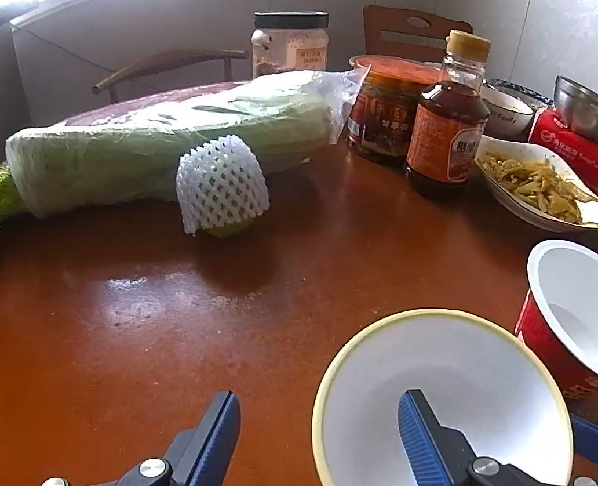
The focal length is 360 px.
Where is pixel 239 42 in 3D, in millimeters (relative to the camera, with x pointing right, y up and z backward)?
(-215, 709, -1095)

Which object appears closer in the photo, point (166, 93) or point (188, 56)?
point (166, 93)

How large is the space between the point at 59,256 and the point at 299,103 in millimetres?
228

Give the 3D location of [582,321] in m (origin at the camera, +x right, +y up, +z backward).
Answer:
(0.205, -0.047, -0.193)

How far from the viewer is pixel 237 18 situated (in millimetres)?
1038

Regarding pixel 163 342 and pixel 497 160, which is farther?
pixel 497 160

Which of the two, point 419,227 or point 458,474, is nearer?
point 458,474

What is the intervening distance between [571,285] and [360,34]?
1288mm

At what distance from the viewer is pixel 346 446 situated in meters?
0.119

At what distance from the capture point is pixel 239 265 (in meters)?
0.236

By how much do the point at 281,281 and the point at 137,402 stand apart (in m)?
0.116

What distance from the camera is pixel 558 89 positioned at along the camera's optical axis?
0.337 metres

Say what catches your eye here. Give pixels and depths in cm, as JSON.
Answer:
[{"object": "table", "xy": [141, 299], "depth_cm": 21.3}]

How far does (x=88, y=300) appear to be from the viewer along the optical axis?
211mm

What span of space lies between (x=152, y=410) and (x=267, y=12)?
46.2 cm

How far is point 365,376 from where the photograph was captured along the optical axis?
0.456 ft

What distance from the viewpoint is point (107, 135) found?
0.768 ft

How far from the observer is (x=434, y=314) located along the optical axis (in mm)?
149
